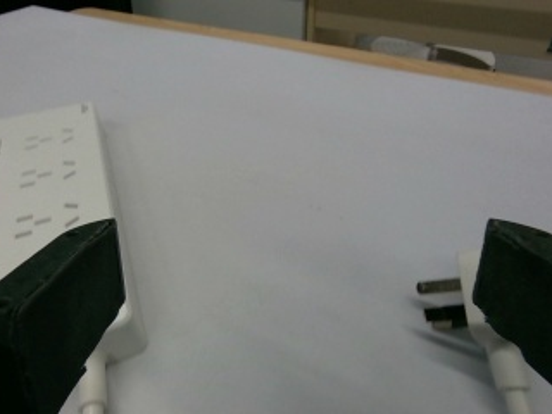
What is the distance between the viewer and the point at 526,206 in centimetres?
23.4

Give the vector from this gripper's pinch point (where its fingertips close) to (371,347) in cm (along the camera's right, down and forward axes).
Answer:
(3.7, 5.5, 5.1)

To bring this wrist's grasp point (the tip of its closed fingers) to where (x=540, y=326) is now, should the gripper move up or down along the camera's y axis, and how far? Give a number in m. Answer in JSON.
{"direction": "down", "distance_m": 0.017}

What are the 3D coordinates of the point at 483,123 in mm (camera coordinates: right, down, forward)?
(169, -68, 310)

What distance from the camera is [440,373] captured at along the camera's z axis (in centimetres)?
15.6

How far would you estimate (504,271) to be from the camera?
82 millimetres

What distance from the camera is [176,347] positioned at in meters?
0.16

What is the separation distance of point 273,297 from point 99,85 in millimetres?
309

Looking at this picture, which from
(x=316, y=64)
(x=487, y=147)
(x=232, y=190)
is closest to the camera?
(x=232, y=190)

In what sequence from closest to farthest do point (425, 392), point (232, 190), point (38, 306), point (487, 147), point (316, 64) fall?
1. point (38, 306)
2. point (425, 392)
3. point (232, 190)
4. point (487, 147)
5. point (316, 64)

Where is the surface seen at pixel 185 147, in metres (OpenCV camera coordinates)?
(-0.070, -0.046, 0.285)

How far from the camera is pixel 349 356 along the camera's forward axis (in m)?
0.16

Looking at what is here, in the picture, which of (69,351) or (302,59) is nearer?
(69,351)

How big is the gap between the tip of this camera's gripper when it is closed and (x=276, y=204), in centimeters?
12.2

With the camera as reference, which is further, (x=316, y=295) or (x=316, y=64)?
(x=316, y=64)

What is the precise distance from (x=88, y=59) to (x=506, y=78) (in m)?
0.47

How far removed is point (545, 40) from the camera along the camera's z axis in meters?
1.21

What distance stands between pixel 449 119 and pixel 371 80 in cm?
9.5

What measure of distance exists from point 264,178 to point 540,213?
0.17m

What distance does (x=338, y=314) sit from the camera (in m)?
0.18

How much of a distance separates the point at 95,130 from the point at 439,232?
233 mm

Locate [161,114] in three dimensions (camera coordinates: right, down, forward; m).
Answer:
(-0.101, -0.081, 0.325)

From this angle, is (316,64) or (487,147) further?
(316,64)

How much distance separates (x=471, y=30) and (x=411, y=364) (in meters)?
1.46

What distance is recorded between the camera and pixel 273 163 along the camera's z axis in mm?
269

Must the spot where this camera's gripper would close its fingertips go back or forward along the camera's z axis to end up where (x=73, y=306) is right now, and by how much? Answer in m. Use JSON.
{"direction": "back", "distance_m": 0.042}

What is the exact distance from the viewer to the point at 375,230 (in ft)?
0.71
